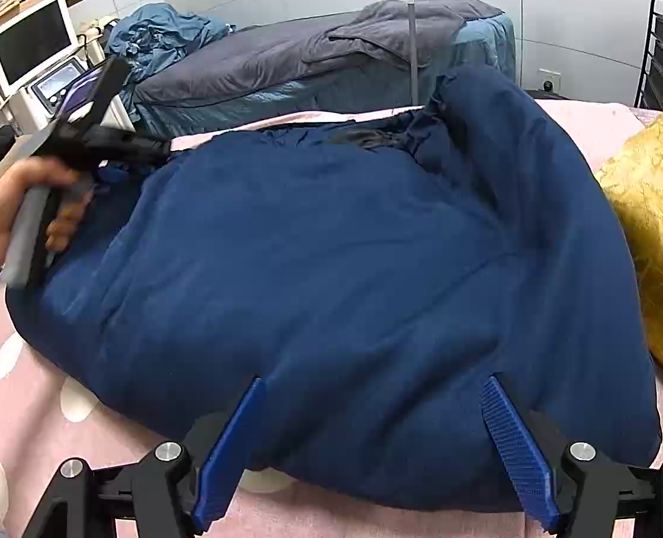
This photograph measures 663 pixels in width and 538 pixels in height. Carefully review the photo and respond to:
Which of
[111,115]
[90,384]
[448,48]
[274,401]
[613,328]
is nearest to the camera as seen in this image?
[613,328]

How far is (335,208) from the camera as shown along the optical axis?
0.200 meters

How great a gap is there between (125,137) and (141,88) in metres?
1.520

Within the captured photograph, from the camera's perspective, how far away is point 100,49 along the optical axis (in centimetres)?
93.9

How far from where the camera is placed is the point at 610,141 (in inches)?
12.36

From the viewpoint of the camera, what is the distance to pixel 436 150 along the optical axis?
22.9cm

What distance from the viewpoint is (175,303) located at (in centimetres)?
16.6

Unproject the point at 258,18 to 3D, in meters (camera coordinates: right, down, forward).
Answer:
(-0.444, -1.376, 1.641)

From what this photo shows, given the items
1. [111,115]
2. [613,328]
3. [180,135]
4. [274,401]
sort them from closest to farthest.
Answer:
[613,328], [274,401], [111,115], [180,135]

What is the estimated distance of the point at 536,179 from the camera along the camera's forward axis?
147 mm

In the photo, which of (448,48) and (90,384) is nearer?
(90,384)

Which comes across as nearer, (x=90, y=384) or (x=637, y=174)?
(x=637, y=174)

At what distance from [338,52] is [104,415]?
2.775ft

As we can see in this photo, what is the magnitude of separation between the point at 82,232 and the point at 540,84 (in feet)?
4.839

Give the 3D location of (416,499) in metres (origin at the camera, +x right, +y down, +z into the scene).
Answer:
(0.030, 0.088, 0.116)

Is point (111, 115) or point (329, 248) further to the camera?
point (111, 115)

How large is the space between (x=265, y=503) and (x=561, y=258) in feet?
0.620

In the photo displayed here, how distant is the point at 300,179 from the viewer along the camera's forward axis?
222mm

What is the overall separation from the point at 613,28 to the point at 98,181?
1.448 metres

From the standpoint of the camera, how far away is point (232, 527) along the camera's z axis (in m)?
0.163

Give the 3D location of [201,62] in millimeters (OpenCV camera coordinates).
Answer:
(-541, -826, 1233)

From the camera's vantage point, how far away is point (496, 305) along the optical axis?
132 mm

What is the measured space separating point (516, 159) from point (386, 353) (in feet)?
0.384
